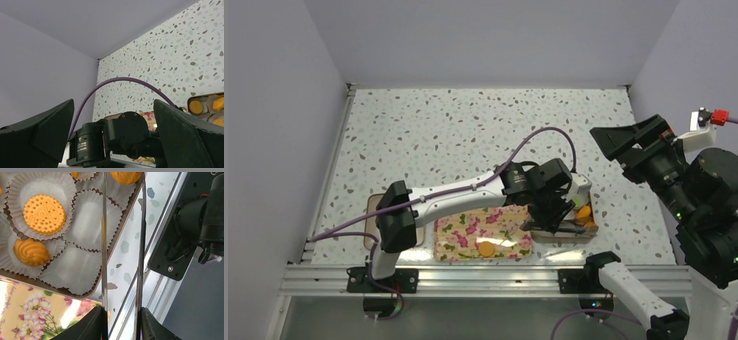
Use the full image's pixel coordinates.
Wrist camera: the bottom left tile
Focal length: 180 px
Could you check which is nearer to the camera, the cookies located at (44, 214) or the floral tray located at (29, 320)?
Pretty sure it's the cookies.
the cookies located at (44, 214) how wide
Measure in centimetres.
Around 4.8 cm, I'd say.
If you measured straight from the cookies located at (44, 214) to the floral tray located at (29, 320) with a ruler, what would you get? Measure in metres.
About 0.150 m apart.
